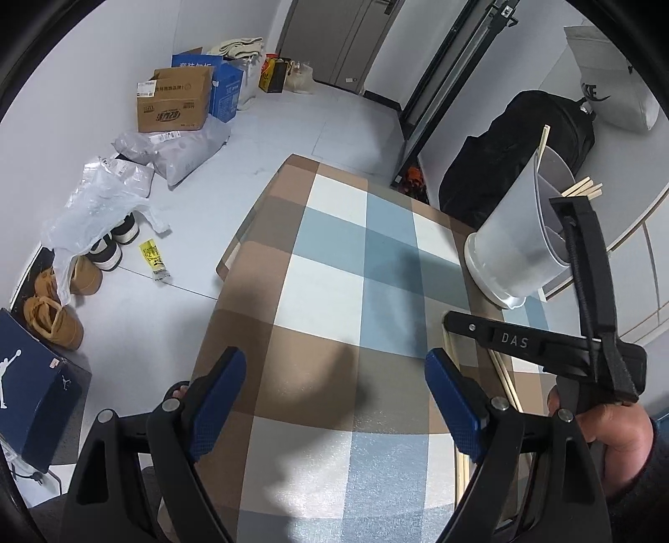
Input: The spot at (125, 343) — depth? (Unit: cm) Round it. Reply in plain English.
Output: From where the picture was taken, the spot at (125, 343) is about 44 centimeters away.
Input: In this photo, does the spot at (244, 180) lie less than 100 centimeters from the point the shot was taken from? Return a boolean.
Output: true
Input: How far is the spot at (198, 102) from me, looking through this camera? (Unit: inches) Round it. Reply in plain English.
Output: In this image, the depth of the spot at (198, 102) is roughly 24 inches.
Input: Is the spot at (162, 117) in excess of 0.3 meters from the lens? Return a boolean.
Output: true
